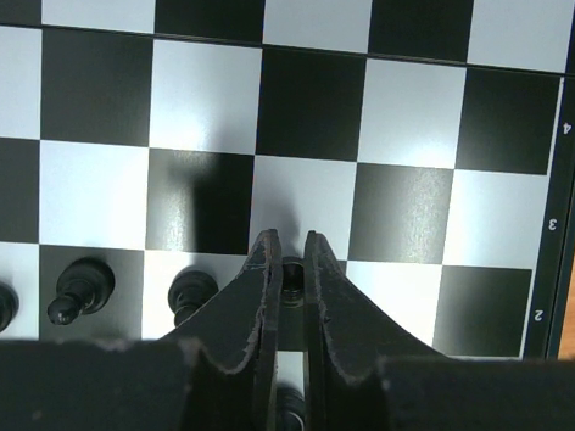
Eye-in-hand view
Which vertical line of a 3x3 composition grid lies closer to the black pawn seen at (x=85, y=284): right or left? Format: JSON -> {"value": "left"}
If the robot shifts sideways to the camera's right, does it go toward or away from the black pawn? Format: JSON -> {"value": "away from"}
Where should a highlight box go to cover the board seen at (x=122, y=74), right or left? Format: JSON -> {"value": "left"}
